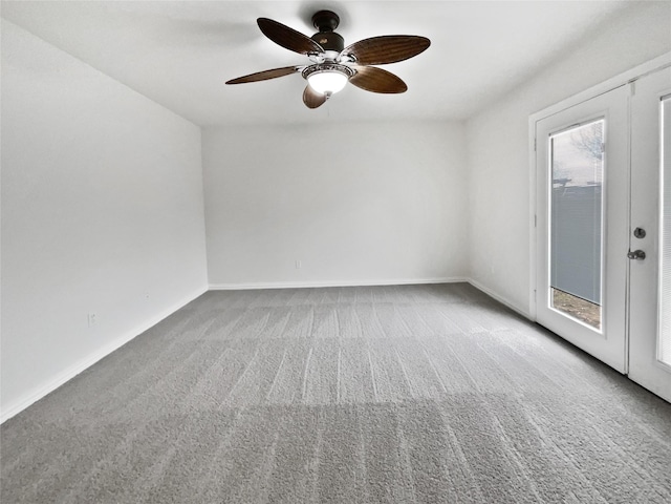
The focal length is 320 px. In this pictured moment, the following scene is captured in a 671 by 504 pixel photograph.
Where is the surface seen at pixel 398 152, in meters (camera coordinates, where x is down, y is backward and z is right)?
(-1.53, -5.01, 0.98)

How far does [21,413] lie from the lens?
2.05 metres

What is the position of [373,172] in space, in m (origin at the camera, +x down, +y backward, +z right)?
(-1.23, -5.04, 0.59)

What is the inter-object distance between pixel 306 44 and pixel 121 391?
259 centimetres

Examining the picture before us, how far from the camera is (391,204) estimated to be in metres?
5.07

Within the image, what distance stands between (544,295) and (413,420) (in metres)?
2.15

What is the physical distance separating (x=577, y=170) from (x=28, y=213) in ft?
13.6

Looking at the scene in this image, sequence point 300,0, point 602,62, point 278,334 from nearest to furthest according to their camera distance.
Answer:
1. point 300,0
2. point 602,62
3. point 278,334

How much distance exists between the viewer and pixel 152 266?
3.66 metres

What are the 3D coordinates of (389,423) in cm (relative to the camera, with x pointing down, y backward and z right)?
(96, -182, 30)

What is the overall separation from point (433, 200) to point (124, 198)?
4.08 m

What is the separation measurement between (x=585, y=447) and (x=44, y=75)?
4.12 meters

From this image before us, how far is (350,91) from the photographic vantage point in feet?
11.7

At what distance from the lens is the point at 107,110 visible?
298 cm

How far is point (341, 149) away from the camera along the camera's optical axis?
4.99 metres

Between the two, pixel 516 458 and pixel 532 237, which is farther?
pixel 532 237

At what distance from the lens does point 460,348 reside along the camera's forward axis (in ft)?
9.16

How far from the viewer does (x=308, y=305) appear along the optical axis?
4176mm

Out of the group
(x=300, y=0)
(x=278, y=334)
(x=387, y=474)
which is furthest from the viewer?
(x=278, y=334)

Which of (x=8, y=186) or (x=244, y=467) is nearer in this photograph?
(x=244, y=467)

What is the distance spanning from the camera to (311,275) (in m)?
5.14

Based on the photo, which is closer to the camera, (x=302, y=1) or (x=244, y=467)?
(x=244, y=467)

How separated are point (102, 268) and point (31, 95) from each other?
138 cm
